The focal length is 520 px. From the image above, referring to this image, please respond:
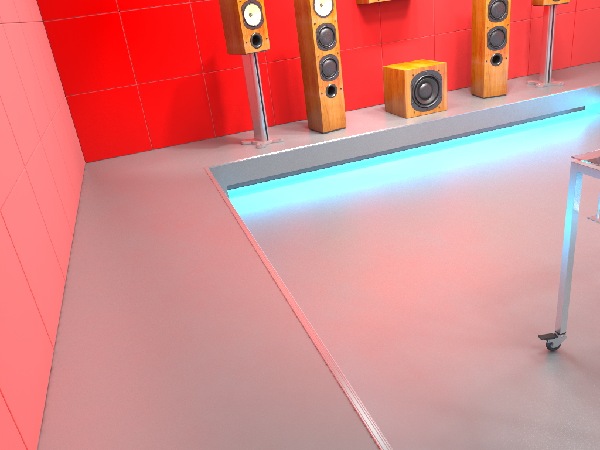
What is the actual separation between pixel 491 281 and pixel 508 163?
1564mm

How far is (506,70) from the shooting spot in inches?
164

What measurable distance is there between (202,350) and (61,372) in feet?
1.42

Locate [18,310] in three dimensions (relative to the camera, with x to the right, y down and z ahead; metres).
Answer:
(-0.78, 0.24, 1.44)

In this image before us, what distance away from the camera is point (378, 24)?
4259 millimetres

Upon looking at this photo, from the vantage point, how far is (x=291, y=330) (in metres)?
1.65

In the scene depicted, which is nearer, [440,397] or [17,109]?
[440,397]

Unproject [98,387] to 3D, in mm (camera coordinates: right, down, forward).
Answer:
(-586, 472, 1508)

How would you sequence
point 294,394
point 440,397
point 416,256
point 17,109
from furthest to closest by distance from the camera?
point 416,256
point 17,109
point 440,397
point 294,394

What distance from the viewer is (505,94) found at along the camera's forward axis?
4246mm

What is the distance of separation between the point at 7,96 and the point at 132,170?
1639 mm

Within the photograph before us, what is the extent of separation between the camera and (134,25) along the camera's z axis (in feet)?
12.1

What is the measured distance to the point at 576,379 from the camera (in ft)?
5.40

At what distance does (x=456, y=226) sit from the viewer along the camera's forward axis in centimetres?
274

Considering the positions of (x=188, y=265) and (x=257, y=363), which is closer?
(x=257, y=363)

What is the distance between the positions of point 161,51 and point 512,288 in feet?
9.65

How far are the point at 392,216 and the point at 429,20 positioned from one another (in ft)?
7.48

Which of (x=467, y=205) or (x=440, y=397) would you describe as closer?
(x=440, y=397)

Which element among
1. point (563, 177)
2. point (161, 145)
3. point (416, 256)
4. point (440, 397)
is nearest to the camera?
point (440, 397)

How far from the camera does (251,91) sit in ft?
12.0

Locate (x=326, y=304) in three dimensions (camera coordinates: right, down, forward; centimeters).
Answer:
(11, 34, 222)

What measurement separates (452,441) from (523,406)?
27 centimetres

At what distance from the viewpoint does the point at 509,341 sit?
73.0 inches
